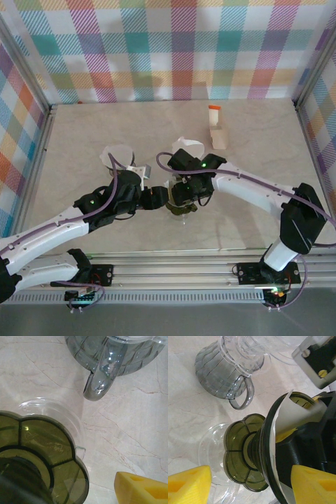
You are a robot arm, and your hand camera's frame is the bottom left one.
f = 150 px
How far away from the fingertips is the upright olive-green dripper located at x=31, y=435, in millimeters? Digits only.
36
